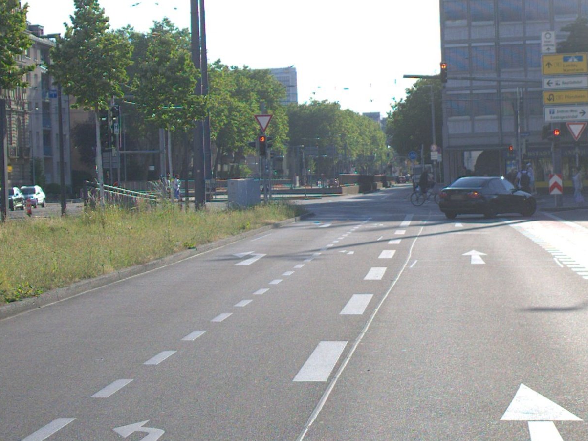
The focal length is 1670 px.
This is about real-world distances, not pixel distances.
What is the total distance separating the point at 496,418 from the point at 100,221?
2783 cm

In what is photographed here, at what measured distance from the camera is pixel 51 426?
33.9ft

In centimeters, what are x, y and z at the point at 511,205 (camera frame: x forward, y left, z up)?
(5630, -729, 49)

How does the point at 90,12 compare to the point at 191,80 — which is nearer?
the point at 90,12

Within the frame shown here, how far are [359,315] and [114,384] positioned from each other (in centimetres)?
630

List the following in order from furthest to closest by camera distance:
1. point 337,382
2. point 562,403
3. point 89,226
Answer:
1. point 89,226
2. point 337,382
3. point 562,403

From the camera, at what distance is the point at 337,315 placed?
1837cm

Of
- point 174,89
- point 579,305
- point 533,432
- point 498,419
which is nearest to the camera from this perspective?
point 533,432

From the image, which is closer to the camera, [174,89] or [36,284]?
[36,284]

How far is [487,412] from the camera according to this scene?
35.7 feet

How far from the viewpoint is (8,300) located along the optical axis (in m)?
18.5

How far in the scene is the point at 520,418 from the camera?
1057cm

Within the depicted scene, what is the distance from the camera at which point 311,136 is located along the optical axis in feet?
223

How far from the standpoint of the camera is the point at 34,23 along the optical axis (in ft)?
93.2

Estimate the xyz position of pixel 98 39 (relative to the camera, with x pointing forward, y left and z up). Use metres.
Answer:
(38.55, 4.51, 4.13)

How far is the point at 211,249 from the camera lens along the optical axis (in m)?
32.4

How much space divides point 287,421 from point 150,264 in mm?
16066

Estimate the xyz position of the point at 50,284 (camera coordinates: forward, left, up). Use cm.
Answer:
(2076, 302, -78)

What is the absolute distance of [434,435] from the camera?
9927 millimetres

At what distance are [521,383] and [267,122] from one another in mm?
55933

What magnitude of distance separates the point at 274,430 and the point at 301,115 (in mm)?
57723

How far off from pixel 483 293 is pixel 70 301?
530 centimetres

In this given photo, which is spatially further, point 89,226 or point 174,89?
point 174,89
